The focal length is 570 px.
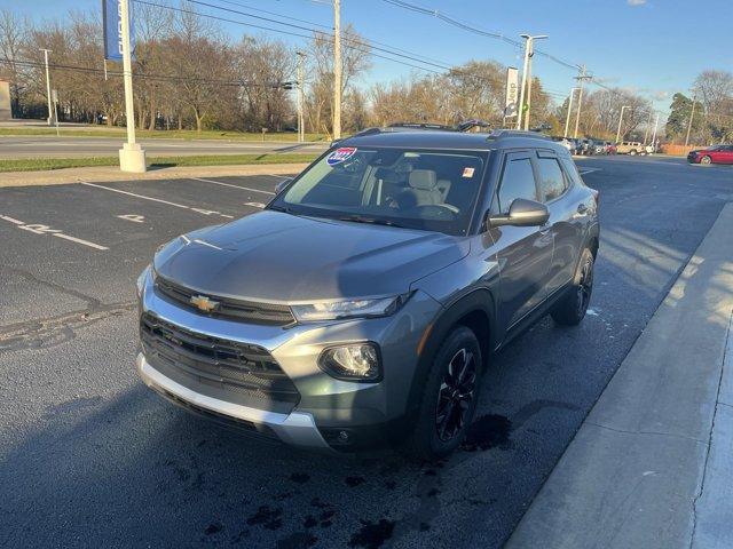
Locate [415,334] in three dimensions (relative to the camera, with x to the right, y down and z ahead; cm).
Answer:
(23, 28, 266)

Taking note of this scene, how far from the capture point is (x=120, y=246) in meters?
7.93

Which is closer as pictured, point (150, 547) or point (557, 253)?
point (150, 547)

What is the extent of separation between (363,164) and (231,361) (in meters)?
2.03

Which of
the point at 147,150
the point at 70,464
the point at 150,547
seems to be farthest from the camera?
the point at 147,150

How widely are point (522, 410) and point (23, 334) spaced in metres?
4.00

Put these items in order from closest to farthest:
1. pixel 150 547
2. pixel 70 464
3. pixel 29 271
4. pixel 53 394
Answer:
1. pixel 150 547
2. pixel 70 464
3. pixel 53 394
4. pixel 29 271

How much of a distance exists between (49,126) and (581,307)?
5764cm

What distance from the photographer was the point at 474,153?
384 centimetres

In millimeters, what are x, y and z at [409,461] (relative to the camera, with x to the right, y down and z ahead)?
(242, 1053, 3188)

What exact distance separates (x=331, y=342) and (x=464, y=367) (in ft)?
3.33

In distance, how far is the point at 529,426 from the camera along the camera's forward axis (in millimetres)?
3629

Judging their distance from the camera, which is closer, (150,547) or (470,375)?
(150,547)

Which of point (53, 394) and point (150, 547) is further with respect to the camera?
point (53, 394)

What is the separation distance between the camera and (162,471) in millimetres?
2979

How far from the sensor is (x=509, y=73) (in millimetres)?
35844

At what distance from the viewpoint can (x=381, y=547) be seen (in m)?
2.52

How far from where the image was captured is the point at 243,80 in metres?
64.8

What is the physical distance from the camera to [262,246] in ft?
9.96

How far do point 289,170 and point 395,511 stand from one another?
1908 centimetres

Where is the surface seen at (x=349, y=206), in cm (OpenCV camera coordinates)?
(-11, -46, 384)

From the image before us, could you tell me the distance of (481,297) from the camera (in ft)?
10.5

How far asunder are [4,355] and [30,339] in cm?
33
